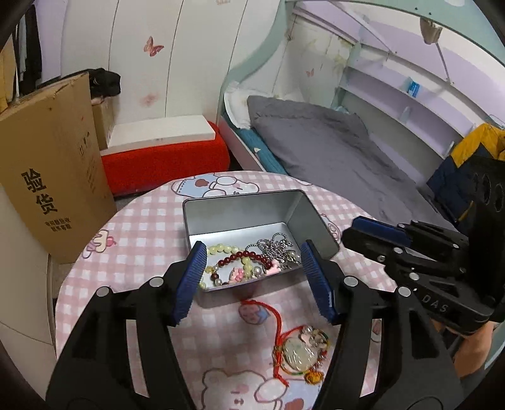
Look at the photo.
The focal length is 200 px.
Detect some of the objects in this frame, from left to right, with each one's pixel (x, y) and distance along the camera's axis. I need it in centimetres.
1. brown cardboard box: [103, 113], 68.2 cm
2. white foam board: [127, 137], 90.2 cm
3. red fabric stool: [130, 172], 91.9 cm
4. white pillow: [235, 98], 118.2 cm
5. gray metal box: [240, 221], 24.2 cm
6. dark red bead bracelet: [262, 259], 22.0 cm
7. silver chain: [278, 250], 24.1 cm
8. gray blanket: [332, 150], 99.5 cm

